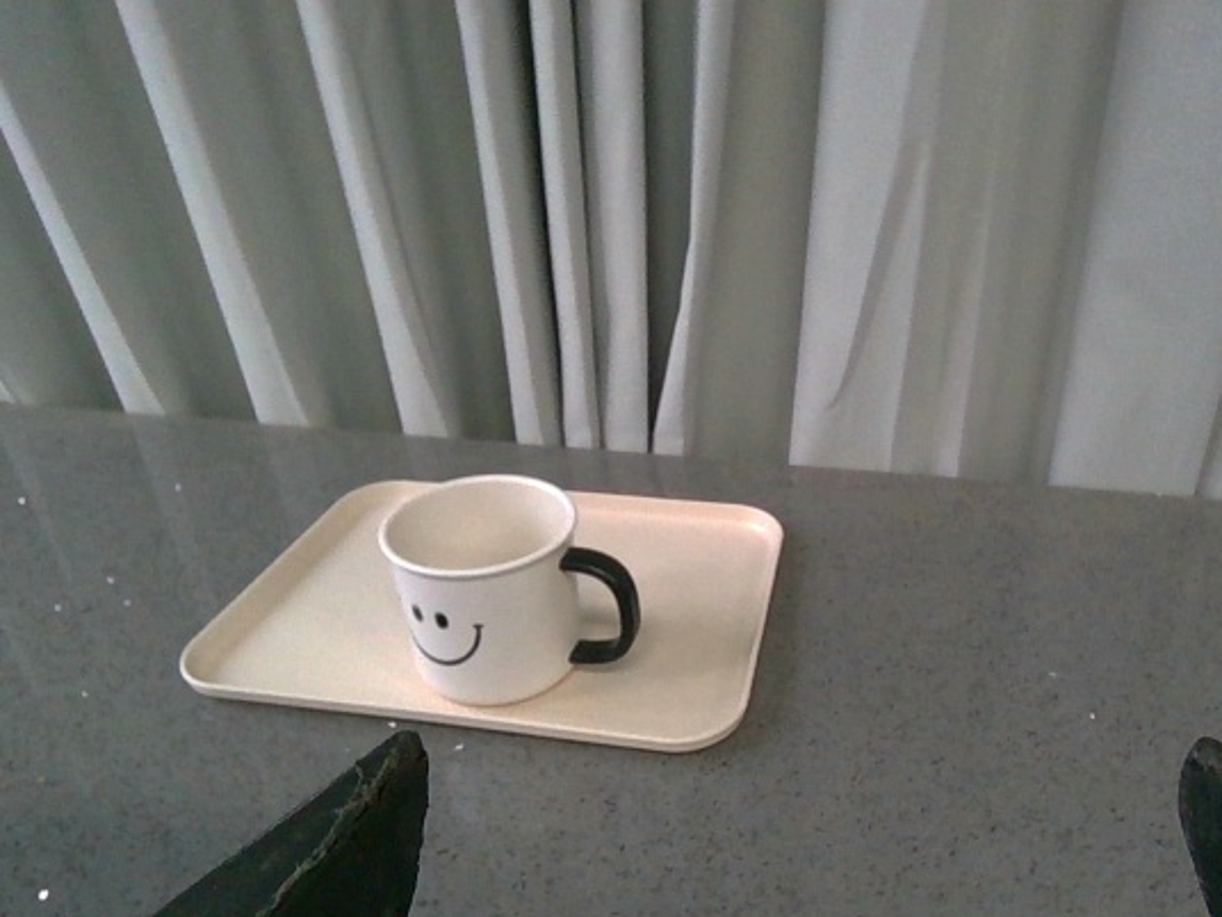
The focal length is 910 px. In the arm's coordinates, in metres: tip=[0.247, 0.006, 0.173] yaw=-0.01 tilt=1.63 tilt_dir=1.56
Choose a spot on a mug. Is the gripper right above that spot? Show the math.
Mug: at (479, 587)
Spot straight below the gripper: below the image
Offset right in the image: about -0.124 m
Offset up in the image: about 0.281 m
Image right, in the arm's axes = (cos(yaw), sin(yaw)) = (cos(-0.01), sin(-0.01)) = (1.000, -0.010)
Image up, in the arm's axes = (-sin(yaw), cos(yaw)) = (0.010, 1.000)
Move = offset right * image right + offset up * image up = -0.124 * (1.000, -0.010) + 0.281 * (0.010, 1.000) = (-0.121, 0.282) m
New position = tip + move = (0.247, 0.006) + (-0.121, 0.282) = (0.126, 0.288) m
Distance to move = sqrt((-0.121)^2 + 0.282^2) = 0.307 m
Lined up (within 0.02 m)? 0.307 >= 0.02, so no
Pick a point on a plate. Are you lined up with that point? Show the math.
Plate: at (682, 619)
Spot straight below the gripper: below the image
Offset right in the image: about -0.040 m
Offset up in the image: about 0.372 m
Image right, in the arm's axes = (cos(yaw), sin(yaw)) = (cos(-0.01), sin(-0.01)) = (1.000, -0.010)
Image up, in the arm's axes = (-sin(yaw), cos(yaw)) = (0.010, 1.000)
Move = offset right * image right + offset up * image up = -0.040 * (1.000, -0.010) + 0.372 * (0.010, 1.000) = (-0.036, 0.372) m
New position = tip + move = (0.247, 0.006) + (-0.036, 0.372) = (0.211, 0.378) m
Distance to move = sqrt((-0.036)^2 + 0.372^2) = 0.374 m
Lined up (within 0.02 m)? 0.374 >= 0.02, so no
